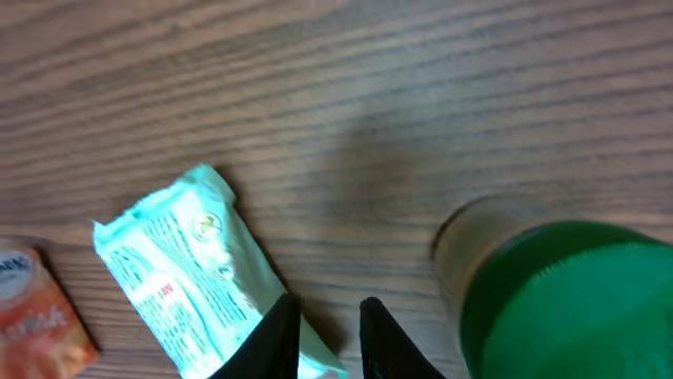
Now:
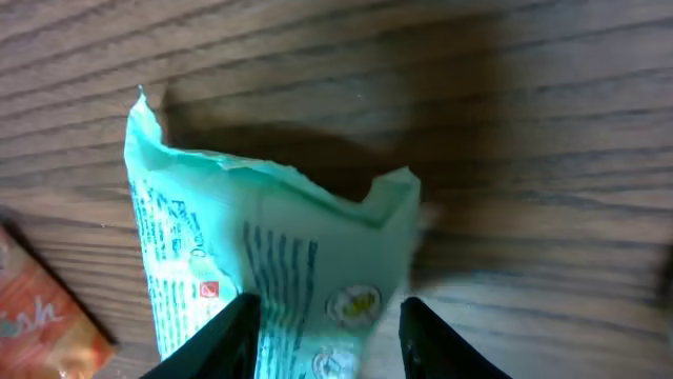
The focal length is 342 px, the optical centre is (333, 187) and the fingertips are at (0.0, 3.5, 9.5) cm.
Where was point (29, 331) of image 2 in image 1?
[44, 327]
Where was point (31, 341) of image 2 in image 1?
[44, 335]
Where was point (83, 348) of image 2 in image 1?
[77, 348]
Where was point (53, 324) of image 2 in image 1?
[60, 326]
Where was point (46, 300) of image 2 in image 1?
[58, 308]
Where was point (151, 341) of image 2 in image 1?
[131, 343]
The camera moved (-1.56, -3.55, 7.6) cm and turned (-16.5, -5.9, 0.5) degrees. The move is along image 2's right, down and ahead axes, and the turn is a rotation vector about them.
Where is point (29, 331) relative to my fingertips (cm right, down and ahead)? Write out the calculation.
In image 1: (44, 327)
Lens distortion: small
Corrected for the turn = (44, 327) rotated by (16.5, 5.9, -0.5) degrees = (117, 218)
Parallax in y = 218 − 331 = -113 px
Pixels from centre = 218 − 187 = 31 px
Depth = (focal length × move down − pixels from centre × move ahead) / parallax = (342 × (-3.55) − 31 × 7.6) / (-113) = (-1214.1 − 235.6) / (-113) = -1449.7 / (-113) = 12.8 cm
Right of the camera = (x − centre x) × depth / focal length = (29 − 333) × 12.8 / 342 = -11.4 cm
Down from the camera = (y − centre y) × depth / focal length = (331 − 187) × 12.8 / 342 = 5.4 cm
Offset = (right, down, depth) − fingertips = (-11.4, 5.4, 12.8) − (0.0, 3.5, 9.5) = (-11.4, 1.9, 3.3) cm
Is that point where the fingertips would close? no
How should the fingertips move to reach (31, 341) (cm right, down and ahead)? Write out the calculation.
In image 1: (44, 335)
Lens distortion: small
Corrected for the turn = (44, 335) rotated by (16.5, 5.9, -0.5) degrees = (118, 224)
Parallax in y = 224 − 341 = -117 px
Pixels from centre = 224 − 187 = 37 px
Depth = (focal length × move down − pixels from centre × move ahead) / parallax = (342 × (-3.55) − 37 × 7.6) / (-117) = (-1214.1 − 281.2) / (-117) = -1495.3 / (-117) = 12.8 cm
Right of the camera ≈ -11.5 cm
Down from the camera ≈ 5.8 cm
Offset = (right, down, depth) − fingertips = (-11.5, 5.8, 12.8) − (0.0, 3.5, 9.5) = (-11.5, 2.3, 3.3) cm
Is that point where the fingertips would close? no
